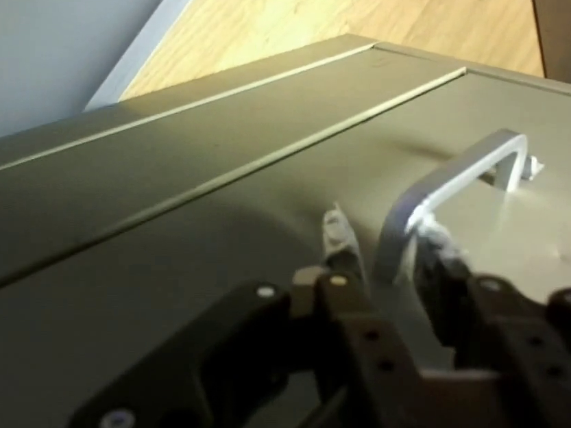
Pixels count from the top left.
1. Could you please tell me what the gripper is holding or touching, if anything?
It appears to be touching a silver handle.
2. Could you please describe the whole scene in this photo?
A dark robotic gripper with whitish material on its fingertips is in the foreground, by a silver handle fixed to a flat greyish-green surface that looks like a cabinet or drawer front. Pale lines run across the surface, and a light wood-toned area and a blue-grey area can be seen at the top.
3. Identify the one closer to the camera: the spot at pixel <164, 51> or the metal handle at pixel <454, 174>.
The metal handle at pixel <454, 174> is closer.
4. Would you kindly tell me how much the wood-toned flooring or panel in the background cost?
I'm sorry, but I can't tell its price from a photo.
